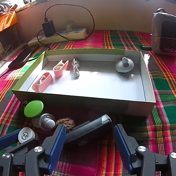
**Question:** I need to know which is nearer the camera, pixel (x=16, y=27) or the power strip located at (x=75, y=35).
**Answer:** The power strip located at (x=75, y=35)

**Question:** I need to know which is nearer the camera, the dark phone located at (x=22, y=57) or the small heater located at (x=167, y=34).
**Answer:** The small heater

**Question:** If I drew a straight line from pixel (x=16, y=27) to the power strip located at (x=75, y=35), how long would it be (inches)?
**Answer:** Approx. 15.3 in

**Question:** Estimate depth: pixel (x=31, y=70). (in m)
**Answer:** Approx. 0.237 m

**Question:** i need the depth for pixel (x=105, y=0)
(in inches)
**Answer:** Approx. 15.6 in

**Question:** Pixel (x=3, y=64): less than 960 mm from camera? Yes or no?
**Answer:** Yes

